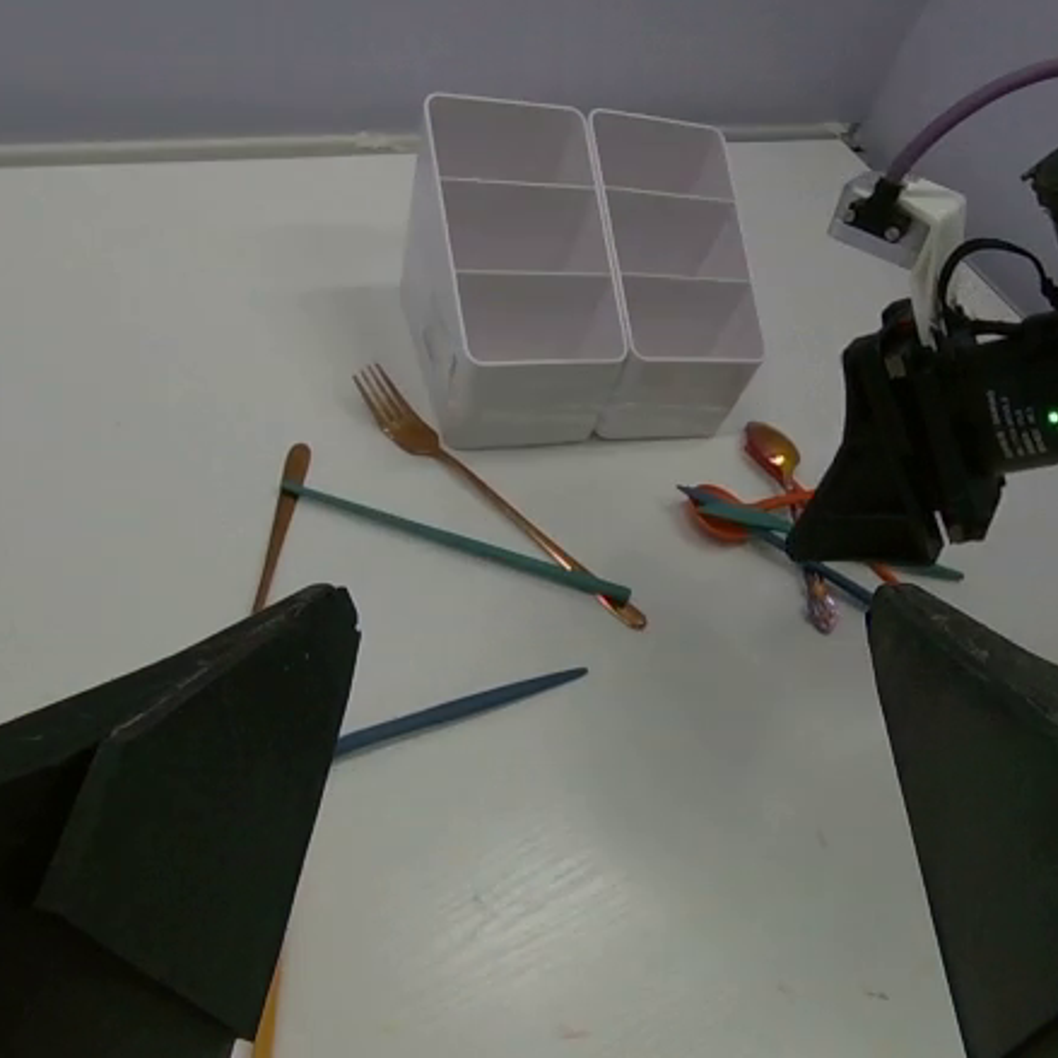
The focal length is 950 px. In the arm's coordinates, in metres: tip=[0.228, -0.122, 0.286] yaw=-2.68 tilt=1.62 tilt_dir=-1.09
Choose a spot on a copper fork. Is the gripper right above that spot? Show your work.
Copper fork: pixel (396, 418)
Going straight down, the gripper lands at: (393, 1023)
Gap right in the image ≈ -0.053 m
Gap up in the image ≈ 0.304 m
Image right, in the arm's axes = (cos(yaw), sin(yaw)) = (cos(-2.68), sin(-2.68)) = (-0.895, -0.445)
Image up, in the arm's axes = (-sin(yaw), cos(yaw)) = (0.445, -0.895)
Move = gap right * image right + gap up * image up = -0.053 * (-0.895, -0.445) + 0.304 * (0.445, -0.895) = (0.183, -0.248) m
Goal = tip + move = (0.228, -0.122) + (0.183, -0.248) = (0.411, -0.370) m
Distance to move = sqrt(0.183^2 + (-0.248)^2) = 0.308 m
Lined up (within 0.02 m)? 0.308 >= 0.02, so no
